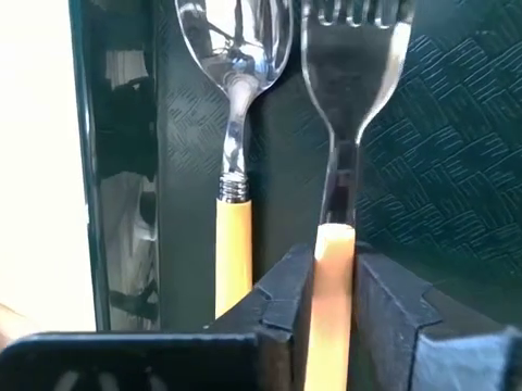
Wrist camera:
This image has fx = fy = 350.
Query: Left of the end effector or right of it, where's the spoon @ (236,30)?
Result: left
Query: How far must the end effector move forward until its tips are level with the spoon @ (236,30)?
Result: 26 mm
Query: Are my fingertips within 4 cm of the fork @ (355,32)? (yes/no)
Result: no
